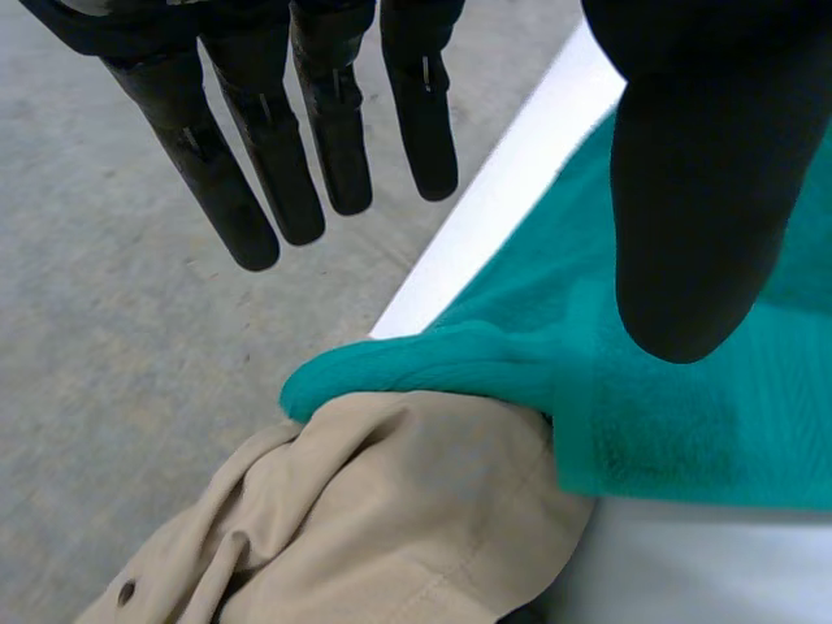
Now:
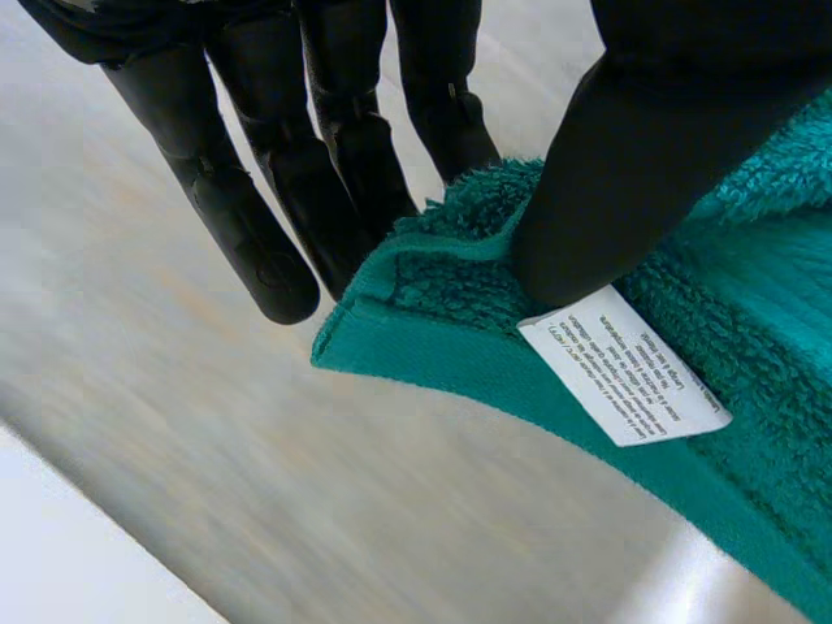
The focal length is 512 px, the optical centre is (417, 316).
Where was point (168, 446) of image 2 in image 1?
out of view
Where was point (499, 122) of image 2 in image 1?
out of view
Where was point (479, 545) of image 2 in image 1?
[92, 420]
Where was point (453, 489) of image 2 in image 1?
[48, 361]
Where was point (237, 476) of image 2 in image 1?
out of view
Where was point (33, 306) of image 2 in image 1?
out of view
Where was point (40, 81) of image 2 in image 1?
out of view
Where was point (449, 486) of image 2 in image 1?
[43, 359]
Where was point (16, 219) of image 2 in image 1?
out of view
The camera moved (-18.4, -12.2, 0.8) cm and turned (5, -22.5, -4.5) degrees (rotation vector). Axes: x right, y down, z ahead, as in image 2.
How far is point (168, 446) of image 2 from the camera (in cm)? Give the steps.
Match in image 1: out of view, so can't triangulate
Depth by eye ≈ 54.1 cm
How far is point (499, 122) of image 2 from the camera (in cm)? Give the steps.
Match in image 1: out of view, so can't triangulate
Depth by eye ≈ 60.3 cm
